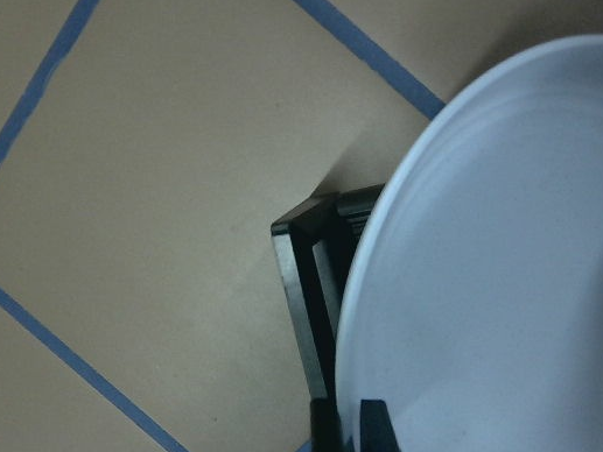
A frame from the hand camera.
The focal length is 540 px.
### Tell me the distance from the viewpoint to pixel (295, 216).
19.8 centimetres

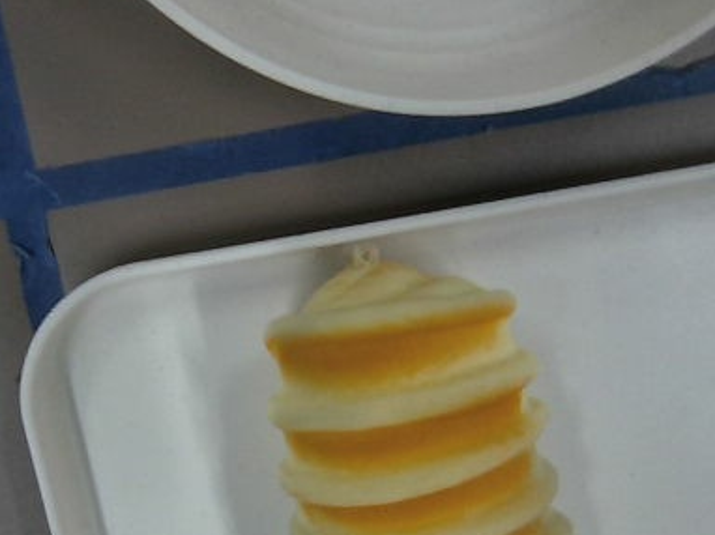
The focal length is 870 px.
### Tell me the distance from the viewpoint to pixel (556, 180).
22.7 centimetres

